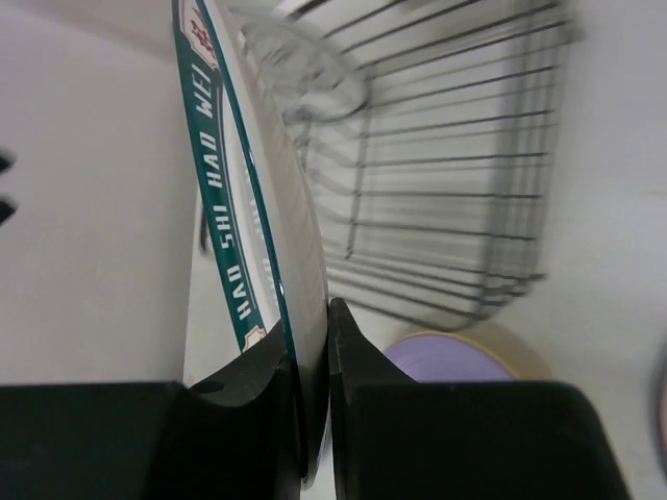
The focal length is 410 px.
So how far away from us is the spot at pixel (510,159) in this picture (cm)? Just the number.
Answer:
32.7
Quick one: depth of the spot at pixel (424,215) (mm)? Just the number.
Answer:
391
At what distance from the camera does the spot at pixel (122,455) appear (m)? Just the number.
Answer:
0.030
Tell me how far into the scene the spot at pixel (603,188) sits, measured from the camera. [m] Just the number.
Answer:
0.275
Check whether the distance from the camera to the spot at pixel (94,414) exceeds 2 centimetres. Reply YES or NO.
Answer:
YES
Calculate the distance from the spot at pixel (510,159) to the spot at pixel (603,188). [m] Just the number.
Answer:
0.073
